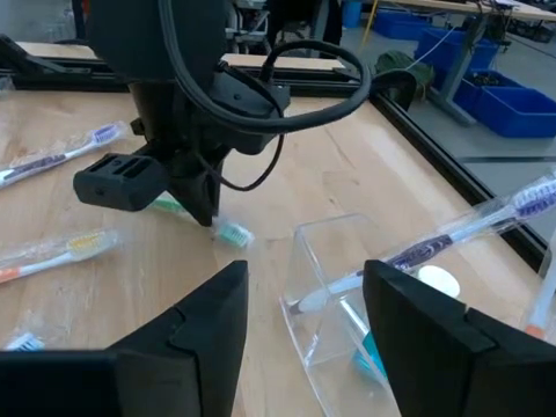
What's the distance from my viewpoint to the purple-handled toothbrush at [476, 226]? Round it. 21 centimeters
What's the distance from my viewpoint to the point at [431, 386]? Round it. 7 centimeters
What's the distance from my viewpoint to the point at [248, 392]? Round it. 23 centimeters
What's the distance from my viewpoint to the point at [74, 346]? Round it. 24 centimeters
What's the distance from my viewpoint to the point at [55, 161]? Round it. 37 centimeters
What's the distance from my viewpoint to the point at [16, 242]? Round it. 29 centimeters
